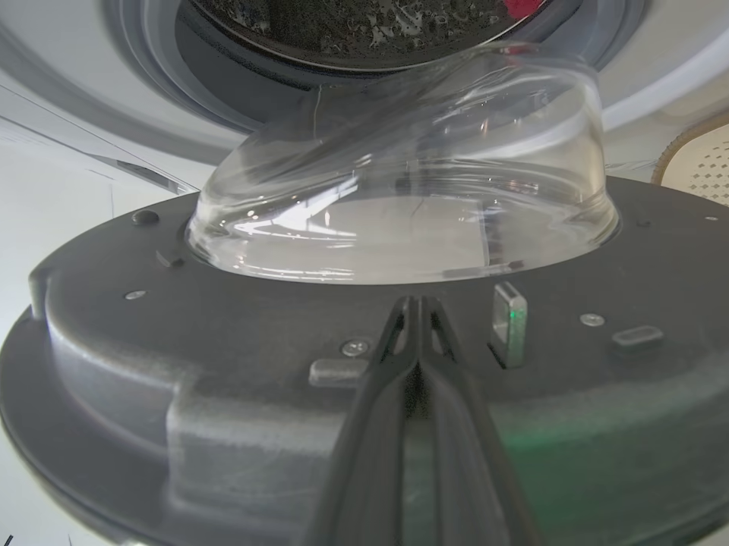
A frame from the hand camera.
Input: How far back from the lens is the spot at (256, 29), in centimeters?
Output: Depth: 27.2 centimeters.
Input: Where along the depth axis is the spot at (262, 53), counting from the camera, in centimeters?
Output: I'd estimate 28.1 centimeters.
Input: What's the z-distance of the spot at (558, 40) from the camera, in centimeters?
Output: Close to 29.1 centimeters.
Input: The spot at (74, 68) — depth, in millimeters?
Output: The camera is 221 millimeters from the spot at (74, 68).
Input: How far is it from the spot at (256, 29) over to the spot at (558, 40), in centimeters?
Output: Estimated: 22.6 centimeters.
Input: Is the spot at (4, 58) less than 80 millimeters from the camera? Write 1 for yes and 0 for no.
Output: 0
